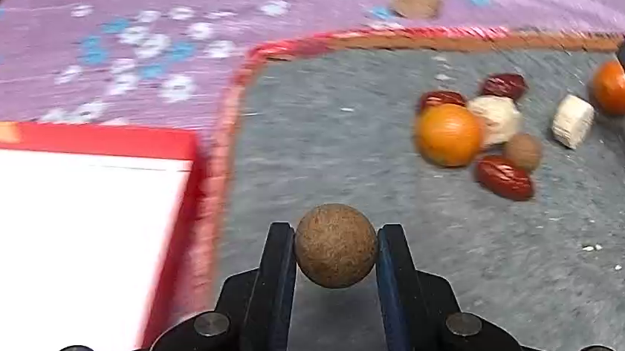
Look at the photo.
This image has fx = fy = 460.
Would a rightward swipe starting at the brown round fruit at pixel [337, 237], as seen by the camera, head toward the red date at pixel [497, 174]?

yes

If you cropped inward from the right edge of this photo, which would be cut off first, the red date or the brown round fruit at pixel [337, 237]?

the red date

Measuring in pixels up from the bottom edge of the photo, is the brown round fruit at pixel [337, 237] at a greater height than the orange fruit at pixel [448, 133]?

no

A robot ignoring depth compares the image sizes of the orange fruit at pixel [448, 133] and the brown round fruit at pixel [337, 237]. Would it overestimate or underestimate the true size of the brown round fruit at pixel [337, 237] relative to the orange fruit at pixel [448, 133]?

overestimate

